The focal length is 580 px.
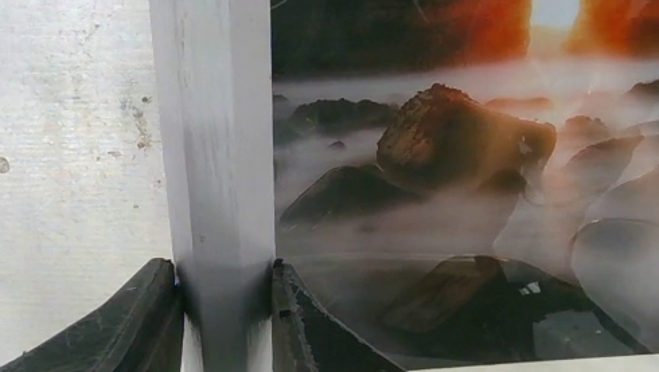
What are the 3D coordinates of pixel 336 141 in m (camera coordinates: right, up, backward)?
(0.002, 0.018, -0.247)

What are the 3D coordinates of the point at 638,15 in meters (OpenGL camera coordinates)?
(0.120, 0.067, -0.250)

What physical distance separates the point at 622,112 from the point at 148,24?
7.82 inches

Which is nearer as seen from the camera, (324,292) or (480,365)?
(324,292)

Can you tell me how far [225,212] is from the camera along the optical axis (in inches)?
5.05

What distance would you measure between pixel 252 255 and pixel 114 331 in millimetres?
49

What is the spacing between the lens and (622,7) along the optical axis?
0.248 meters

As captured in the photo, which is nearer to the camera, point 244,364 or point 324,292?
point 244,364

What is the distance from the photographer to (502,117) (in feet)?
0.840

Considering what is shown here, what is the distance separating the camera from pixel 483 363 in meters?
0.305

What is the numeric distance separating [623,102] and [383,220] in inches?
4.32

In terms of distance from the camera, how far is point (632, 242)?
11.46 inches

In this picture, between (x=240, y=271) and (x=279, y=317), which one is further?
(x=240, y=271)

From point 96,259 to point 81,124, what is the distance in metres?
0.063

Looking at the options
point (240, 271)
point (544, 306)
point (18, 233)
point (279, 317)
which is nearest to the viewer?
point (279, 317)

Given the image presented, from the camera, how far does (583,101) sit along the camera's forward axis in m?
0.259

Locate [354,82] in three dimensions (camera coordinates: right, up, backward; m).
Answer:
(0.009, 0.041, -0.239)

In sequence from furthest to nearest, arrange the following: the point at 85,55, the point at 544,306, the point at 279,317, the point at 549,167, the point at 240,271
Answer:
the point at 544,306, the point at 549,167, the point at 85,55, the point at 240,271, the point at 279,317

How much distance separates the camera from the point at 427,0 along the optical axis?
23.3 cm

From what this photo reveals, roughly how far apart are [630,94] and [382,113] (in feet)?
0.340

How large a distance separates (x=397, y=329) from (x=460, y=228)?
5.9 cm

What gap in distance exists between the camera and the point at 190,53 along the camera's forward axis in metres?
0.118

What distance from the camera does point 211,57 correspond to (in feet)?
0.386
